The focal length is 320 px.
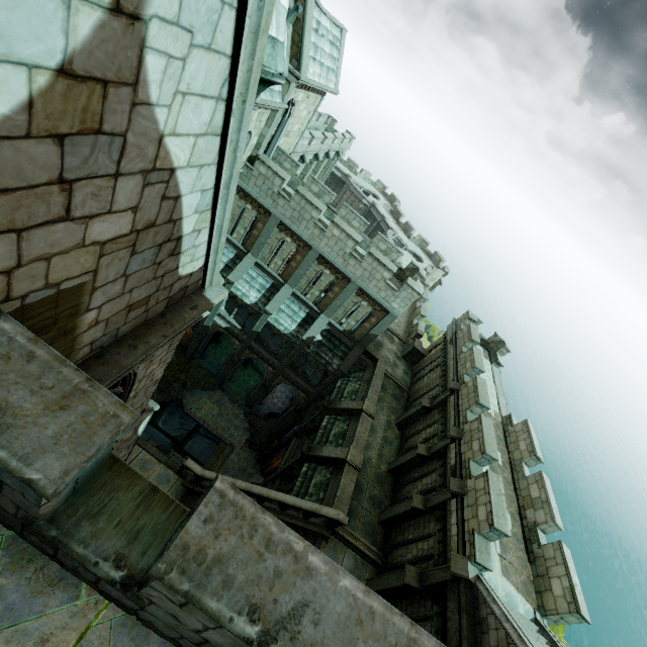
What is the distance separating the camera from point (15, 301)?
246cm

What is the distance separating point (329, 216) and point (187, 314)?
1869 cm

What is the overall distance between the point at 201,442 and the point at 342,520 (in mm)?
14427

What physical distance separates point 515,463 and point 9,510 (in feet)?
61.3

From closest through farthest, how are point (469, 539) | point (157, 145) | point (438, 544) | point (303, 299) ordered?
point (157, 145) < point (469, 539) < point (438, 544) < point (303, 299)

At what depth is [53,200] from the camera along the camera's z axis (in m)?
2.14

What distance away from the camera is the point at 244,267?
71.3ft

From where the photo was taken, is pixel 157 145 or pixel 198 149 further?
pixel 198 149

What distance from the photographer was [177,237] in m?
3.89

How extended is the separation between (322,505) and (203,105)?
1423 cm

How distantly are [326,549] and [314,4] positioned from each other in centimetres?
2494

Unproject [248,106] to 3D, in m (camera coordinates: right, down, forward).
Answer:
(-0.71, -2.04, 3.05)

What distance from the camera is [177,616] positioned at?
7.97 feet

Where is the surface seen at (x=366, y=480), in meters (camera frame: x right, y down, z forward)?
(2.18, 7.96, 16.39)

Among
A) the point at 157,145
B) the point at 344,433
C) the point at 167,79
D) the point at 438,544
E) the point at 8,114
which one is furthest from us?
the point at 344,433

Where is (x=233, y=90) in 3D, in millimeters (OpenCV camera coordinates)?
(-785, -2022, 2807)

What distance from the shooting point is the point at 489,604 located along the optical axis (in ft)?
30.7

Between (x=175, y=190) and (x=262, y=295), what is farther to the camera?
(x=262, y=295)

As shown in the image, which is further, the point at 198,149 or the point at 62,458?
the point at 198,149

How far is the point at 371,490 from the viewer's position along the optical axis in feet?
53.1

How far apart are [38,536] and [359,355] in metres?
20.4

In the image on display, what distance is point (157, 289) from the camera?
14.6 feet

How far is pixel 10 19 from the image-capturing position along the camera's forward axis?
4.52 ft
